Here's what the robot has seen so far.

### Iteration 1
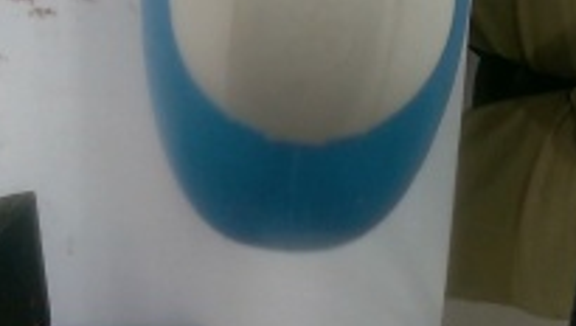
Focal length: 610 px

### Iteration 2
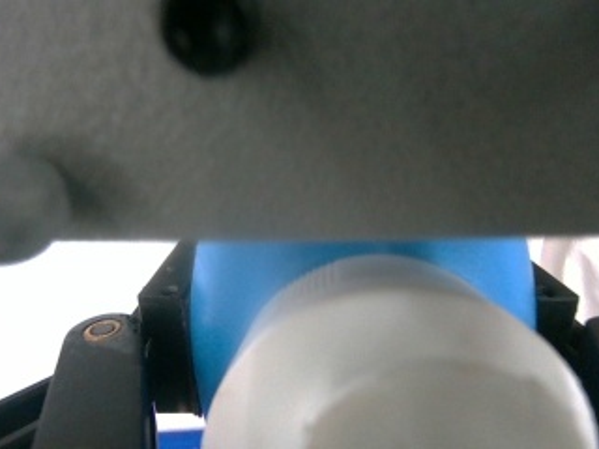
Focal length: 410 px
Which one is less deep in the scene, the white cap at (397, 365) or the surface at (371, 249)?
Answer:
the white cap at (397, 365)
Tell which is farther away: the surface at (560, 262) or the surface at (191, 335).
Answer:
the surface at (560, 262)
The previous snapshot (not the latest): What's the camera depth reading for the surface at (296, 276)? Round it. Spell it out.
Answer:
thirty-six centimetres
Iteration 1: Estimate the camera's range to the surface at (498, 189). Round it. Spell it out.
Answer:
forty-seven centimetres
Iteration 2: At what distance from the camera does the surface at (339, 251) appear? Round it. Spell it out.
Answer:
seven centimetres
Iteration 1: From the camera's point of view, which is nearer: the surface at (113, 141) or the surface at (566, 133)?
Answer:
the surface at (113, 141)
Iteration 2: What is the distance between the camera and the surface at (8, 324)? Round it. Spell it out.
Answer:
thirty centimetres
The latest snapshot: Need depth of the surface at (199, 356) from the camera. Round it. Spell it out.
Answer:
eight centimetres
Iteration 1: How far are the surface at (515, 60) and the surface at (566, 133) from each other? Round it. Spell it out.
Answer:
eight centimetres
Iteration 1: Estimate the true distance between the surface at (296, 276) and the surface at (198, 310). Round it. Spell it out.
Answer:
six centimetres
